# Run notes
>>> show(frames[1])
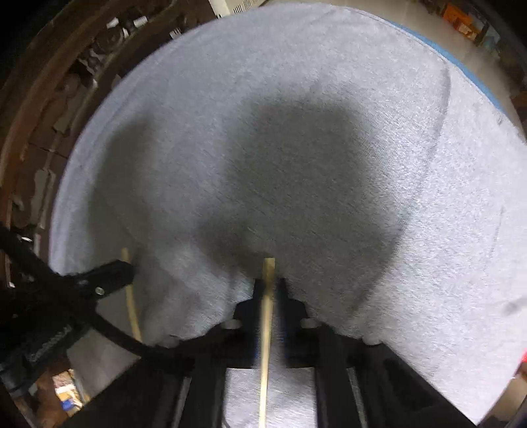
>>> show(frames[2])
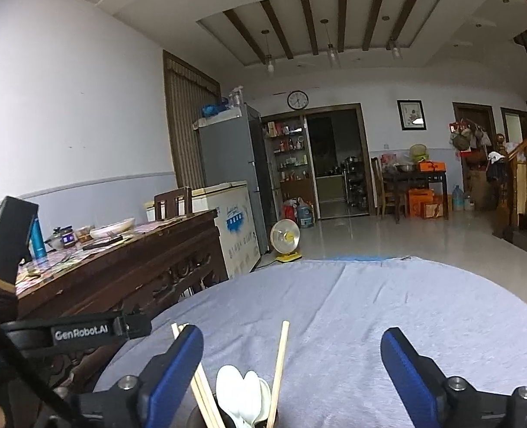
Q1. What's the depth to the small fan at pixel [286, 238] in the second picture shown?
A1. 267.0 cm

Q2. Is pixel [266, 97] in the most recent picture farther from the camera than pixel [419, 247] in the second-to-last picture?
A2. yes

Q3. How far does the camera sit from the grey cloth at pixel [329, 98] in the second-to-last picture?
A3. 12.4 cm

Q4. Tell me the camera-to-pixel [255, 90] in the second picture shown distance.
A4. 437.8 cm

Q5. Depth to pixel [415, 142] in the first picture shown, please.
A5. 11.3 cm

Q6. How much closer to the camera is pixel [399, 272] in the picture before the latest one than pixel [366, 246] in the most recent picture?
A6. 259.8 cm

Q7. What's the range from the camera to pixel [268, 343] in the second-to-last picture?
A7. 11.7 cm

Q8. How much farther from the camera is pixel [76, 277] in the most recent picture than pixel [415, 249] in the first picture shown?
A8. 29.5 cm

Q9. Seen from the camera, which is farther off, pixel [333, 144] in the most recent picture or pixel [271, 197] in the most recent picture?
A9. pixel [333, 144] in the most recent picture

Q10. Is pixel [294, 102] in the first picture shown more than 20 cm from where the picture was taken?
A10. no

